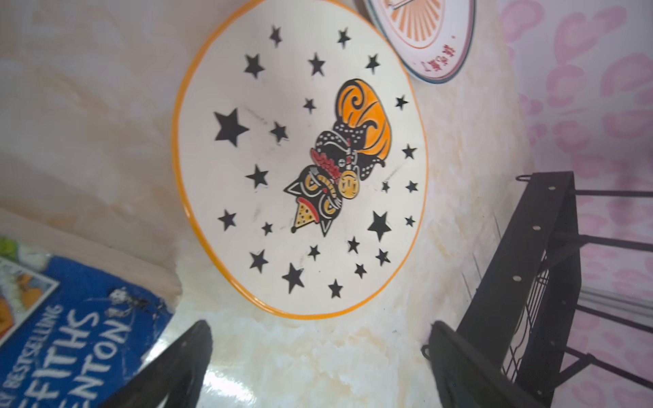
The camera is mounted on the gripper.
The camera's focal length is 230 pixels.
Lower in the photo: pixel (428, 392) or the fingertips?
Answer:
Pixel (428, 392)
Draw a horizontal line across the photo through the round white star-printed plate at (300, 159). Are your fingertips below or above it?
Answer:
Below
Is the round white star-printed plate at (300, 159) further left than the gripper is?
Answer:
Yes
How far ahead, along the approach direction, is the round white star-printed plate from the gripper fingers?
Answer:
109 mm
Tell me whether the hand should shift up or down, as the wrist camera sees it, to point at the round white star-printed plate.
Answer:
Up
